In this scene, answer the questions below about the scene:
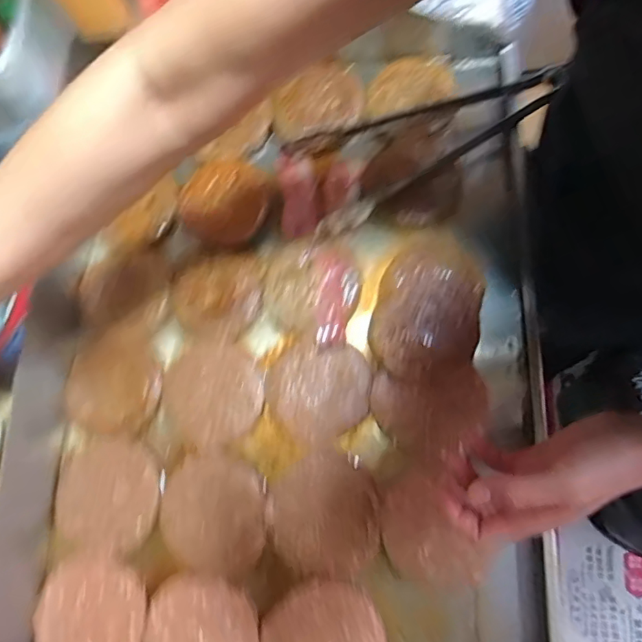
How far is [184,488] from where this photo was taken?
0.477 m

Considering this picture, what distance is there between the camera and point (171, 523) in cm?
47.2

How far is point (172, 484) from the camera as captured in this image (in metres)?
0.480

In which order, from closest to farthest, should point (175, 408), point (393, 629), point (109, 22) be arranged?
1. point (393, 629)
2. point (175, 408)
3. point (109, 22)

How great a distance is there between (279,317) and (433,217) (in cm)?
18.5

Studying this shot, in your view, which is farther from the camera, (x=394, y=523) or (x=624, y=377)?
(x=624, y=377)

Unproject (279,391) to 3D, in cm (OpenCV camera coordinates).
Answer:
(-4.1, 6.9, 49.3)

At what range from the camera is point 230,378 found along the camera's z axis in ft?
1.644

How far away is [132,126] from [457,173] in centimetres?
33.9

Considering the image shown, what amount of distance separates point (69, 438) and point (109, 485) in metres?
0.063

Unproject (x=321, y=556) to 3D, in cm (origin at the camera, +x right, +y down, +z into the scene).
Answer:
(0.0, 20.8, 44.7)

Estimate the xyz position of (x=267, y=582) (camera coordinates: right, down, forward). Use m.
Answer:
(-0.047, 0.230, 0.446)

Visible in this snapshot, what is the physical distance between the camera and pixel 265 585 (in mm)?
445

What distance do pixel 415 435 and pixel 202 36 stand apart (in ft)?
1.169

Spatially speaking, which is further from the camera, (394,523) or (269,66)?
(394,523)

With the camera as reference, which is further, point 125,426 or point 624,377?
point 624,377

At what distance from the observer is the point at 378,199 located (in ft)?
1.589

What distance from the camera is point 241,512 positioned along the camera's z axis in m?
0.464

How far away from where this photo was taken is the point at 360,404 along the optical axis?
480 mm

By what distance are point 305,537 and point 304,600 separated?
2.14 inches

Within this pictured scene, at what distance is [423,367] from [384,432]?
71 mm

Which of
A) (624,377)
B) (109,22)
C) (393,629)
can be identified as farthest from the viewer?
(624,377)

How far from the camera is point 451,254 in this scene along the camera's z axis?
49.1 cm
